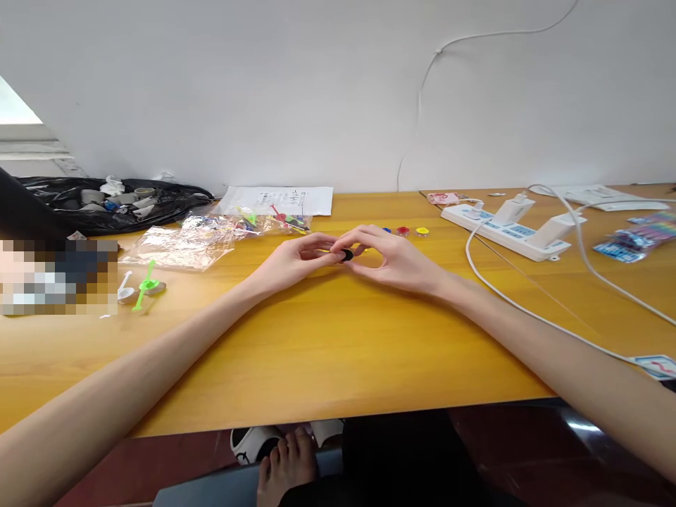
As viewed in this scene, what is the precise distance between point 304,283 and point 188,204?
0.371 metres

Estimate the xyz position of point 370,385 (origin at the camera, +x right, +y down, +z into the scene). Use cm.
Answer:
(3.0, 16.3, 21.0)

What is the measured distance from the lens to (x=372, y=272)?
283 millimetres

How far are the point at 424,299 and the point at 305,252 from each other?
7.18 inches

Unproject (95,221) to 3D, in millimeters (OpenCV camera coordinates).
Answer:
(-466, -81, 409)

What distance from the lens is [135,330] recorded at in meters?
0.252

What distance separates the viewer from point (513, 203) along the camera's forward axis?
406 mm

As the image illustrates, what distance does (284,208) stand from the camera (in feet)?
1.674

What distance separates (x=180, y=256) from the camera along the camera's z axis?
0.360 m

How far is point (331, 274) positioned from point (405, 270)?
0.113 m

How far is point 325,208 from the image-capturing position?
0.511 meters

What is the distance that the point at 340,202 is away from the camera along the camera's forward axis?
1.927ft

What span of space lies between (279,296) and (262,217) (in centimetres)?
24.5

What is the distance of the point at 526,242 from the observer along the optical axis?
38.7cm

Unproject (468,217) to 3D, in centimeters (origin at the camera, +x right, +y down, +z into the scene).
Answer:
(26.4, -9.8, 46.2)

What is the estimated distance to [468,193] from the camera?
2.148 feet

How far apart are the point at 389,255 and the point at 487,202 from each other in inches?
21.35

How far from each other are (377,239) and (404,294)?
111 millimetres
